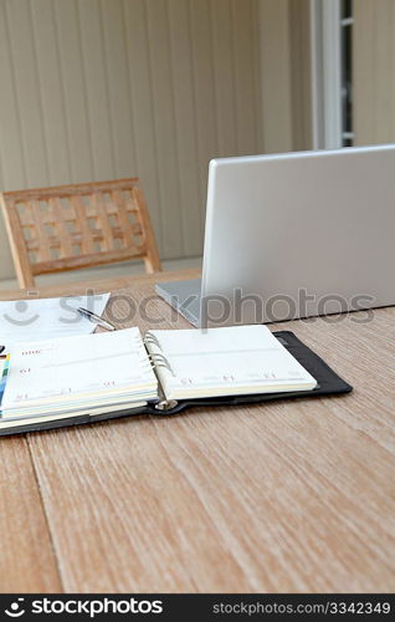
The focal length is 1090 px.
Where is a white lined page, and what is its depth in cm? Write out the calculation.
Location: (226, 362)
Endpoints: (149, 348), (314, 380)
Size in pixels = √((314 − 149)² + (380 − 348)²) = 168 px
Physical size ≈ 13.3 cm
Distance = focal length × physical size / size in pixels = 1090 × 13.3 / 168 = 86.3 cm
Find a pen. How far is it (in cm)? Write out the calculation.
Location: (96, 319)
Endpoints: (77, 309), (114, 329)
Size in pixels = √((114 − 77)² + (329 − 309)²) = 42 px
Physical size ≈ 4.1 cm
Distance = focal length × physical size / size in pixels = 1090 × 4.1 / 42 = 106.4 cm
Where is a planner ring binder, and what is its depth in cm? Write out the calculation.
Location: (155, 366)
Endpoints: (148, 331), (168, 409)
Size in pixels = √((168 − 148)² + (409 − 331)²) = 81 px
Physical size ≈ 6.4 cm
Distance = focal length × physical size / size in pixels = 1090 × 6.4 / 81 = 86.1 cm
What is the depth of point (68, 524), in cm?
67.8
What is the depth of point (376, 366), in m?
0.884
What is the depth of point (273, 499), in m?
0.691
